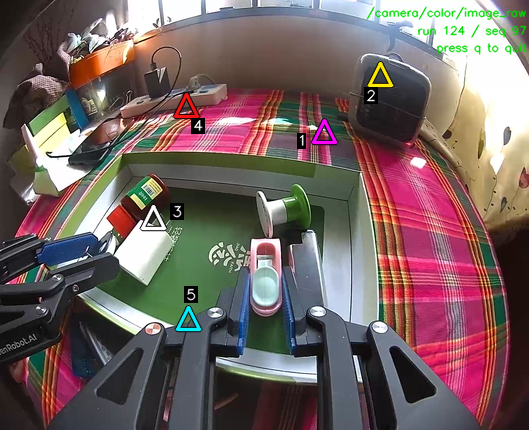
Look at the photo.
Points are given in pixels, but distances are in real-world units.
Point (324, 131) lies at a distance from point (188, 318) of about 10.8 inches.
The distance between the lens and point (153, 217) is 6.0 inches.
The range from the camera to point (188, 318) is 4.5 inches.
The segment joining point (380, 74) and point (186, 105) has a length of 13.5 inches.
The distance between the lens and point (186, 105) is 13.2 inches.
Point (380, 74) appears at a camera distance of 7.2 inches.
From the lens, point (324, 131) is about 10.2 inches away.
